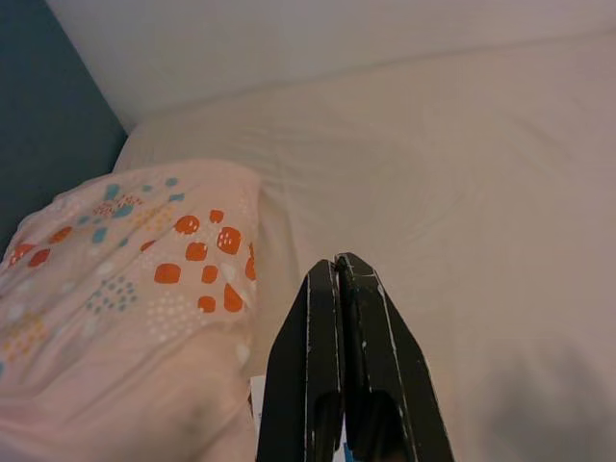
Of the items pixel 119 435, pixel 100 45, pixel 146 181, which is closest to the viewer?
pixel 119 435

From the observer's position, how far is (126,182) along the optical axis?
0.60 metres

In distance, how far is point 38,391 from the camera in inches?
15.12

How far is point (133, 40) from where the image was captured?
0.83 meters

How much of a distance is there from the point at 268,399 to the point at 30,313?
0.49m

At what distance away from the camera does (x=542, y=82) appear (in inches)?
31.97

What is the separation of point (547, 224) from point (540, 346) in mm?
193

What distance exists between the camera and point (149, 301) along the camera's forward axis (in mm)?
448

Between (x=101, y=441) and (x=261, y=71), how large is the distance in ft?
2.57

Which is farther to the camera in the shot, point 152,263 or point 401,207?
point 401,207

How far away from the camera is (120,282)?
46.1 cm

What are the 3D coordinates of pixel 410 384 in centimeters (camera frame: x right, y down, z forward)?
(1.7, 2.6, 6.7)

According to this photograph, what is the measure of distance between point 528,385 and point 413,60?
29.22 inches

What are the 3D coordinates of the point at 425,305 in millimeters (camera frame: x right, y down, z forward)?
(147, 95, 509)

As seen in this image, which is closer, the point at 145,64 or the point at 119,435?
the point at 119,435

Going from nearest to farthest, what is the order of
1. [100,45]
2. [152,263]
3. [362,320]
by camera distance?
[362,320]
[152,263]
[100,45]

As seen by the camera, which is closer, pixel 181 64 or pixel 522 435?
pixel 522 435

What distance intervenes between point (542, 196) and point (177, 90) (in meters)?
0.78

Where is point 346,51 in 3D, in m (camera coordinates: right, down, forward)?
(0.082, -0.405, 0.898)

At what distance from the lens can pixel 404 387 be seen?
6.7 centimetres

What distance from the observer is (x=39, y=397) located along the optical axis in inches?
14.95

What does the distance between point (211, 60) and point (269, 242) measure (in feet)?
1.59

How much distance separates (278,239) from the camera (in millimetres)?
637
